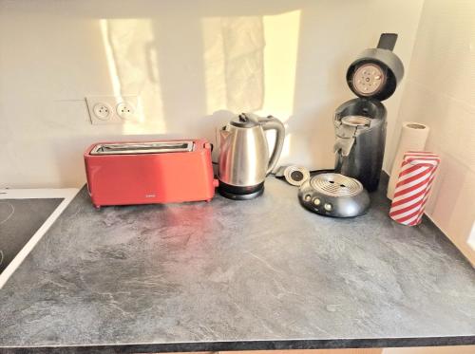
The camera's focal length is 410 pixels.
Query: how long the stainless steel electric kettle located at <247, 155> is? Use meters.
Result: Approx. 0.245 m.
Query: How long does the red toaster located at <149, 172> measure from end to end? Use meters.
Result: Approx. 0.356 m.
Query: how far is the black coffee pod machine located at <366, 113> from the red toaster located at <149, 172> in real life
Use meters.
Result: Approx. 0.645 m.
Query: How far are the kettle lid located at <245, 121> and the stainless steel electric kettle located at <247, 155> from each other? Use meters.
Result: Approx. 0.097 m.
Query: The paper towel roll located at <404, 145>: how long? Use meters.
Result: Approx. 0.215 m.
